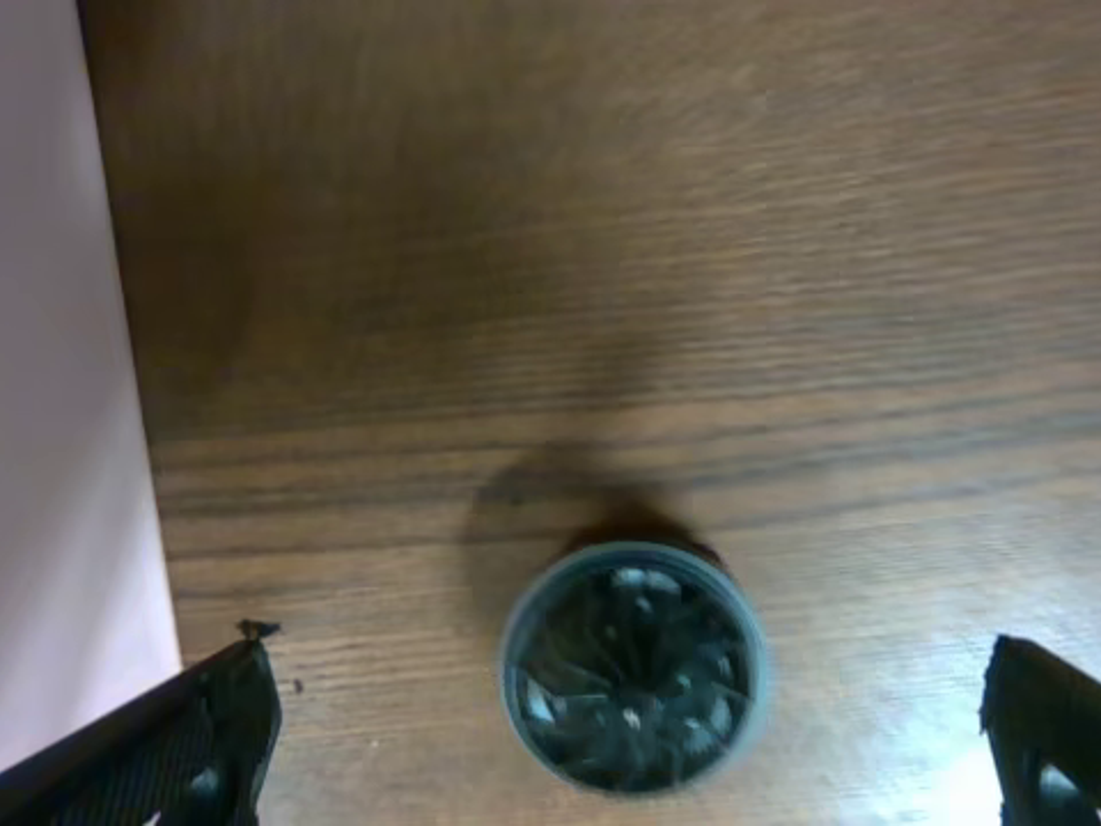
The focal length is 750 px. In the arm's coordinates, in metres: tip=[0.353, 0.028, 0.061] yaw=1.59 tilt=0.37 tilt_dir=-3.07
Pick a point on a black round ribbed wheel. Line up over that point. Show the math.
Black round ribbed wheel: pixel (631, 645)
Spot straight below the gripper: (618, 578)
Error right in the image ≈ 0.003 m
Error up in the image ≈ -0.012 m
Image right, in the arm's axes = (cos(yaw), sin(yaw)) = (cos(1.59), sin(1.59)) = (-0.019, 1.000)
Image up, in the arm's axes = (-sin(yaw), cos(yaw)) = (-1.000, -0.019)
Move = error right * image right + error up * image up = 0.003 * (-0.019, 1.000) + (-0.012) * (-1.000, -0.019) = (0.012, 0.003) m
Target = tip + move = (0.353, 0.028) + (0.012, 0.003) = (0.365, 0.031) m
Length of the move = sqrt(0.012^2 + 0.003^2) = 0.012 m
Already lined up (within 0.02 m)? 0.012 < 0.02, so yes
